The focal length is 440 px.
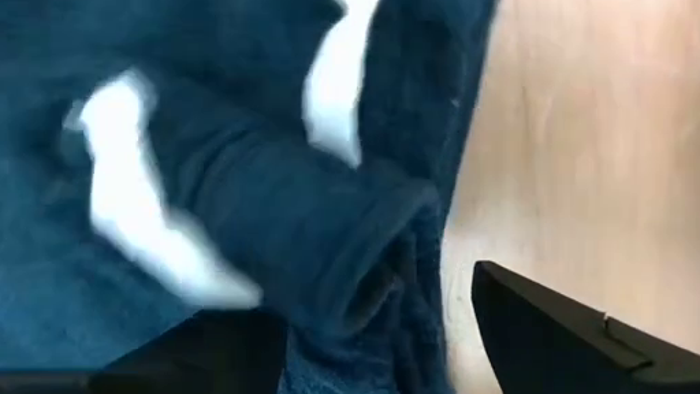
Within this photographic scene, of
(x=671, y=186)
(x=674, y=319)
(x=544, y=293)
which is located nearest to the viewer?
(x=544, y=293)

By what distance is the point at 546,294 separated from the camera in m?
0.09

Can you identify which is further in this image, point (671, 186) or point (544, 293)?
point (671, 186)

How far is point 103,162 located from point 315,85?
48mm

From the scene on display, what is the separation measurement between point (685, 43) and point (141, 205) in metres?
0.13

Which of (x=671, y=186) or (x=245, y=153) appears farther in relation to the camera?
(x=671, y=186)

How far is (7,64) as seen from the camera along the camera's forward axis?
0.09 m

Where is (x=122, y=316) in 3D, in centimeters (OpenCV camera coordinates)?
(-5.5, 2.9, 10.4)

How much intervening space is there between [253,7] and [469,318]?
0.12 metres

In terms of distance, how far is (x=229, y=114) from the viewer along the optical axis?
0.308 ft

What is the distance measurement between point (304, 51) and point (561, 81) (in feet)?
0.21

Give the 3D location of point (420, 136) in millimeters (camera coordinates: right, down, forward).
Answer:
(17, -15, 110)

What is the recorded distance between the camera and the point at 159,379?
4.5cm

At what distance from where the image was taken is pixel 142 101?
0.298 feet

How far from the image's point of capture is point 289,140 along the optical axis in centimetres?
9.4

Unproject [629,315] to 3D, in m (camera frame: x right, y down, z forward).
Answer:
(0.093, 0.040, 0.148)

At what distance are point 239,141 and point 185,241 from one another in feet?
0.08

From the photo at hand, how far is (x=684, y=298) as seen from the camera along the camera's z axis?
14.4 centimetres

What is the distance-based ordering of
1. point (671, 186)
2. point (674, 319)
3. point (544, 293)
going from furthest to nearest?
point (674, 319) > point (671, 186) > point (544, 293)

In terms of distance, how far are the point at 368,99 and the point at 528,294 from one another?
0.06 metres

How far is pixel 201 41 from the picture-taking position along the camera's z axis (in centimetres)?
9.7

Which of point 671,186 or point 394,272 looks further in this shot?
point 671,186

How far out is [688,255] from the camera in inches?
5.35
